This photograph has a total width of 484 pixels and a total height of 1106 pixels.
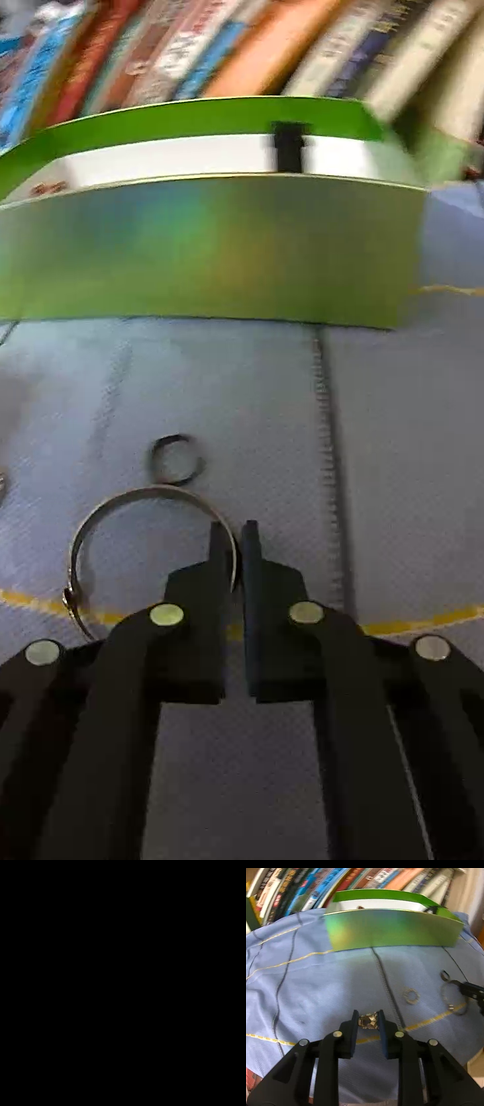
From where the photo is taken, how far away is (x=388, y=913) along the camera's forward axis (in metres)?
0.135

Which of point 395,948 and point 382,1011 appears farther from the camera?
point 395,948

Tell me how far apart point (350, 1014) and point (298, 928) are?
286 mm

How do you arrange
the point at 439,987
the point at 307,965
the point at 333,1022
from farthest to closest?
the point at 307,965 > the point at 439,987 > the point at 333,1022

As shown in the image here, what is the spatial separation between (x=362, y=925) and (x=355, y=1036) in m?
0.146

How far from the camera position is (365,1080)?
9.0cm

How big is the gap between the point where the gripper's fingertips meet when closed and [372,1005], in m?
0.013

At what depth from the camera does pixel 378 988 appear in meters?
0.150

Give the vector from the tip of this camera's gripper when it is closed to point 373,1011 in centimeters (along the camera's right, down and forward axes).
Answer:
(0.7, -0.2, 0.3)

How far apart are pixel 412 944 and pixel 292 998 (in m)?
0.227

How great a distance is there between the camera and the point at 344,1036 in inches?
3.05

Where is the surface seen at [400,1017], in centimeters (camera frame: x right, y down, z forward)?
(4.3, 3.7, 12.9)

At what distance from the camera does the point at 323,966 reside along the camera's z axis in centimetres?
17.2

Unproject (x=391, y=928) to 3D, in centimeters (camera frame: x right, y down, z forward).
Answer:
(4.1, -9.3, 15.9)

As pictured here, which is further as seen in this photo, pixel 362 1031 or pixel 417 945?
pixel 417 945

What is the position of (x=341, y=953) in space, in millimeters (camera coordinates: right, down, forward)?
(-41, -58, 186)

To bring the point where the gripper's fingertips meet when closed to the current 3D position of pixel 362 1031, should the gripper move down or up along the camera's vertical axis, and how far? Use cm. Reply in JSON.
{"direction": "down", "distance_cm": 1.9}

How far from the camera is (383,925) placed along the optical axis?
0.153m

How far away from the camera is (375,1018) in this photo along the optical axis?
116 mm

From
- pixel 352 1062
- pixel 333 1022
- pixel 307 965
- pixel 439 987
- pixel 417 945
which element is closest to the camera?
pixel 352 1062

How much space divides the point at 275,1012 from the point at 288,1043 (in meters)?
0.051

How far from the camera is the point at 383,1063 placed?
0.331ft

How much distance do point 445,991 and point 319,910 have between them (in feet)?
1.203

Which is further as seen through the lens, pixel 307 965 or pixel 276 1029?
pixel 307 965

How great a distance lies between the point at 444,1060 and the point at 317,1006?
14.4cm

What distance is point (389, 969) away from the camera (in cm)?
16.5

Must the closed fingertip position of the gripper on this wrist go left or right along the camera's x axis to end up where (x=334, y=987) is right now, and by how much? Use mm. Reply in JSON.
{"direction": "left", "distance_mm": 44}
